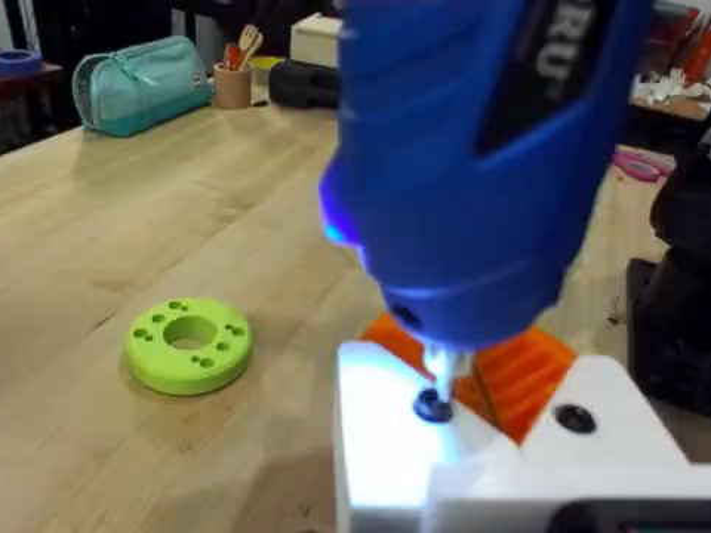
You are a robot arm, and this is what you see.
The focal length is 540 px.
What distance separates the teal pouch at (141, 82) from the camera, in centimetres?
It's 70.7 cm away.
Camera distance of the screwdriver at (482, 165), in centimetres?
Around 7.8 cm.
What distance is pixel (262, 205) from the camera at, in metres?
0.590 m or so.
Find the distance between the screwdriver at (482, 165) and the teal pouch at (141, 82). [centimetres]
It's about 73.8 cm.
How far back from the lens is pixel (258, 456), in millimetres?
323 mm or so.
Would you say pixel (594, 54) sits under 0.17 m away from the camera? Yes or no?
yes
